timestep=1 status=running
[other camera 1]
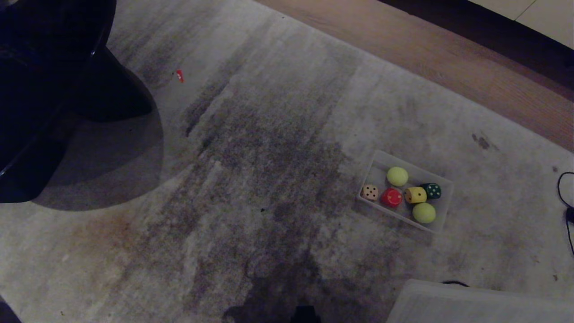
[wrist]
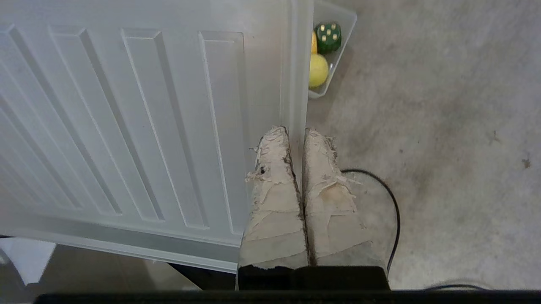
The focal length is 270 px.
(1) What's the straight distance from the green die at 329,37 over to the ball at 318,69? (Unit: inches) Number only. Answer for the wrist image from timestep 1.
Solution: 2.8
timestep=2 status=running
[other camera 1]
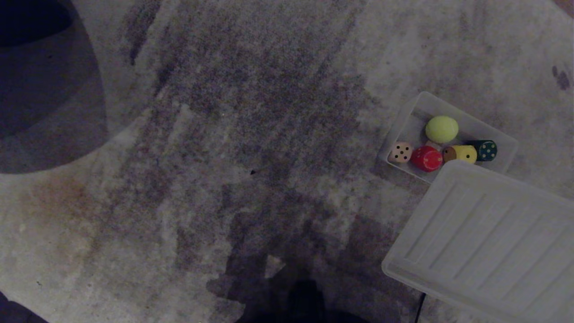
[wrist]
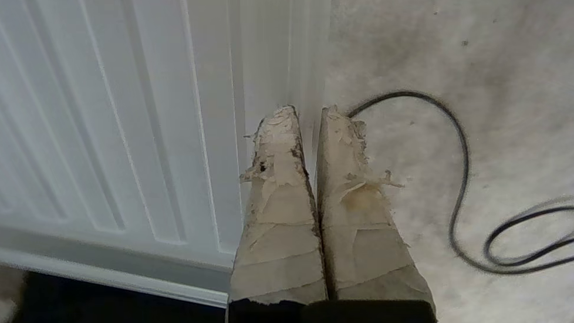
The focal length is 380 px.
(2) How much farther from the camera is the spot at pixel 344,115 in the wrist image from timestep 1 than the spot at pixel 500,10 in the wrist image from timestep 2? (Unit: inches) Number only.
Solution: 5.3
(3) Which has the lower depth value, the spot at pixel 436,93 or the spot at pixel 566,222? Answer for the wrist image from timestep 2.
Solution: spot at pixel 436,93
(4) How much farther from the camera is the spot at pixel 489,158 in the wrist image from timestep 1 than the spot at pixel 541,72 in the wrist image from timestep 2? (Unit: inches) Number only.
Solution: 3.1
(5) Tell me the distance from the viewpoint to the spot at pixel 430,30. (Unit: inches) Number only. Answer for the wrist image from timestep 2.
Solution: 17.6
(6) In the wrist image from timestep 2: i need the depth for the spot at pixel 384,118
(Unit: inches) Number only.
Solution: 19.3
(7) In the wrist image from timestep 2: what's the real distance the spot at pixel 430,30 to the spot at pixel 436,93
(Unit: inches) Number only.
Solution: 3.1
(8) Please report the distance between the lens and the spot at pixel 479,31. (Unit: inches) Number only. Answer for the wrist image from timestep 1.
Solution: 22.3
